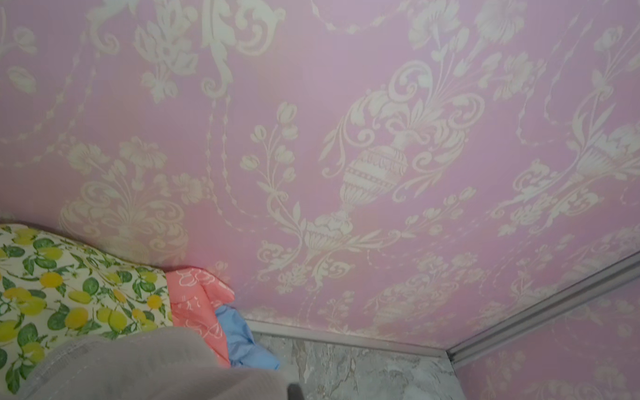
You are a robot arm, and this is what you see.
Which of the surface at (76, 230) or the surface at (330, 392) is the shorter distance from the camera?
=> The surface at (76, 230)
Would you say the surface at (34, 68) sits under 0.2 meters away from the camera?
=> No
Need to know if the surface at (67, 249) is further from the camera than the surface at (307, 64).
=> Yes
How far away does the surface at (340, 398) sit from the point where this was shot?
=> 0.621 meters
Where along the depth axis is the surface at (607, 379), counting from the camera?
=> 0.671 meters
Using depth, how far is the surface at (607, 379) from the surface at (67, 249)?
=> 0.981 meters
